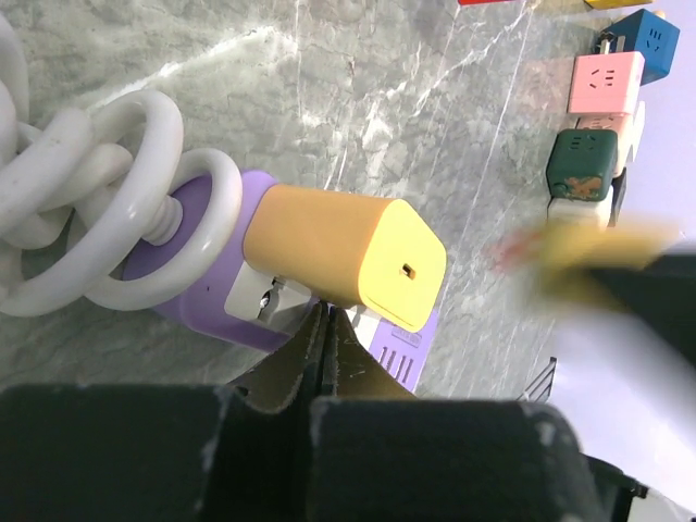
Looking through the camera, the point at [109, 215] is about 3.0 inches away.
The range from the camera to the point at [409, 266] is 4.4 inches.
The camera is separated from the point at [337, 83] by 7.2 inches.
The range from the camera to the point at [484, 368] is 16.8 inches.
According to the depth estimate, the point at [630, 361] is 26.7 inches from the camera.
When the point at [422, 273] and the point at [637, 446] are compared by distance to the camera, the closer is the point at [422, 273].
